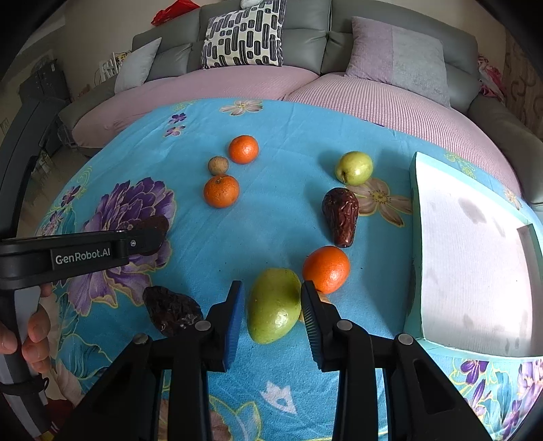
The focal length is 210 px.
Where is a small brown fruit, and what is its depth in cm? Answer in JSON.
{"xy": [218, 166], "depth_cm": 23.2}
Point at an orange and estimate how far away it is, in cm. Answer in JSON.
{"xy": [326, 270], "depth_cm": 13.6}
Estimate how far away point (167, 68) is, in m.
0.87
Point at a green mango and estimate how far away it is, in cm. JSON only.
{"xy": [273, 305], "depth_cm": 12.1}
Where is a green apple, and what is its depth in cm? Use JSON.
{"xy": [354, 168], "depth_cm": 20.0}
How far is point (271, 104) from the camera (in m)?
0.35
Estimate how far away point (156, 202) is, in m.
0.22
